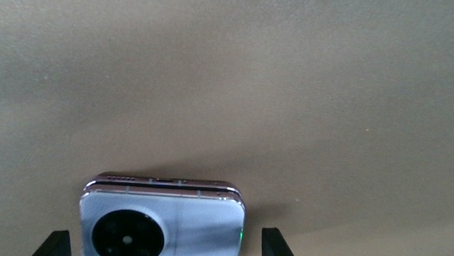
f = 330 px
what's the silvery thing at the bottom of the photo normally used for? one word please communication
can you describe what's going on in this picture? a silvery phone with a big round black camera area sits at the bottom edge, partly cut off, with the dark gripper tips on either side of it. the rest of the view is a plain brownish-grey surface with soft shadows and nothing else on it.
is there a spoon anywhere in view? no, there's no spoon
Q: how far are the fingertips from the phone @ (x=162, y=249) in cm? 1.8
